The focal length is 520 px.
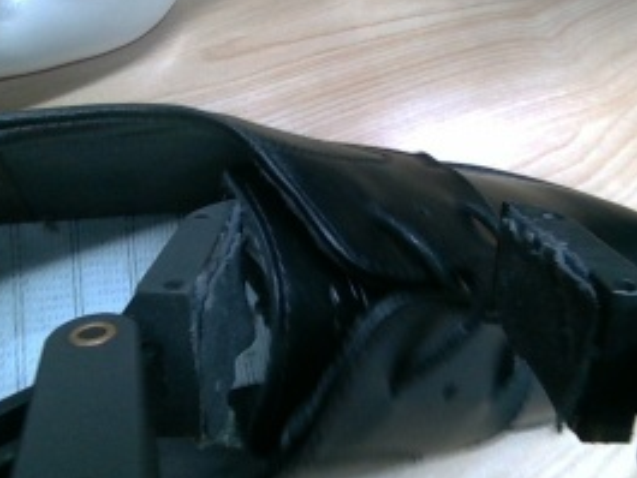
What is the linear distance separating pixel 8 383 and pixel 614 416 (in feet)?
0.54

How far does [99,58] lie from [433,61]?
0.14 m

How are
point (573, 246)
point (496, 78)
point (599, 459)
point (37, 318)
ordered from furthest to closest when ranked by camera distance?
point (496, 78) → point (599, 459) → point (37, 318) → point (573, 246)

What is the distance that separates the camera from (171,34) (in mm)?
209

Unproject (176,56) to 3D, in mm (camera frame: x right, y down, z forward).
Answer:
(-57, -73, 207)

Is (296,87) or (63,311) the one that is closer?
(63,311)

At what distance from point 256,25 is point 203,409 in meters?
0.18

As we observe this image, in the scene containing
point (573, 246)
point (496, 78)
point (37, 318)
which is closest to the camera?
point (573, 246)

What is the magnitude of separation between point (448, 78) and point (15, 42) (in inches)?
6.77

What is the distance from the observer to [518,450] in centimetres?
20.0

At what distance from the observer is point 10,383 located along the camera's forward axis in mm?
161

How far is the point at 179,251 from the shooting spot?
8.5 centimetres

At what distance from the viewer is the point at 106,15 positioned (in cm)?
18.0

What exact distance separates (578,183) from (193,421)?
219 millimetres

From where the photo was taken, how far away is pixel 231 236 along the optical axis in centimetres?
9.4

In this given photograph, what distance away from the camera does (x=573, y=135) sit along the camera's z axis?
245 millimetres

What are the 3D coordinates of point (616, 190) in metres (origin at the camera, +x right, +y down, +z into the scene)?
(0.140, -0.023, 0.243)

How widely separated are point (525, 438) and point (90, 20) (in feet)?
0.73

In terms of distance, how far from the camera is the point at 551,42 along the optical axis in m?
0.26

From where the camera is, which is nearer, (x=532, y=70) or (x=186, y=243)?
(x=186, y=243)

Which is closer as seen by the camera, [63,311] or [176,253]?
[176,253]

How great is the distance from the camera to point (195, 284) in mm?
76

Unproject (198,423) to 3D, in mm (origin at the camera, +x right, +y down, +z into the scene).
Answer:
(-18, 27, 76)
